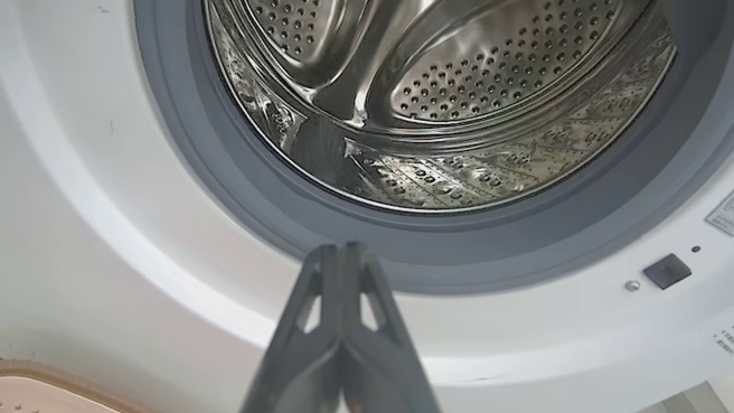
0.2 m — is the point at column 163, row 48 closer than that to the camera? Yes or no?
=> No
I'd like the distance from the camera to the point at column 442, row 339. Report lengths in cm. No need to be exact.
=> 43
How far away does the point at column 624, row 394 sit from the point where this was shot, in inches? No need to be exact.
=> 16
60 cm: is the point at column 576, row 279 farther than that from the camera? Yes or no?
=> No
